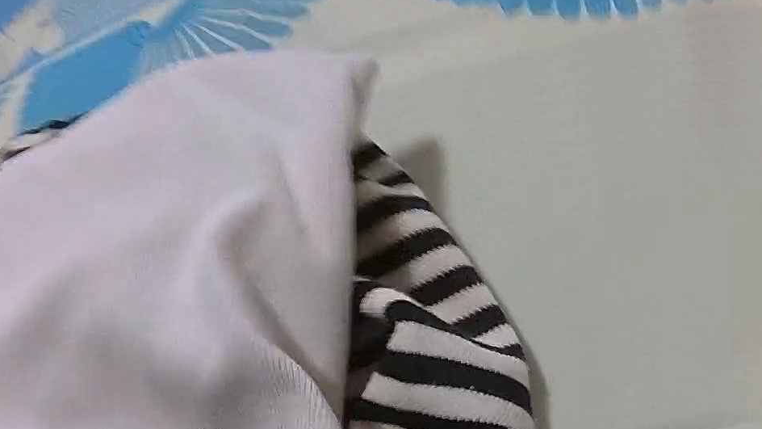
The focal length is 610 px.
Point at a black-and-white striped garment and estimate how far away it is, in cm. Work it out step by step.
Pixel: (436, 410)
Edge pixels: (349, 388), (525, 365)
Size in pixels = sqrt((525 - 349)^2 + (388 - 365)^2) = 177 px
Real size: about 5.0 cm
Depth = focal length * real size / size in pixels = 610 * 5.0 / 177 = 17.2 cm
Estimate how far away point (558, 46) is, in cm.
25.2
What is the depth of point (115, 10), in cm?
42.0
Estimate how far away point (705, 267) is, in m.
0.191
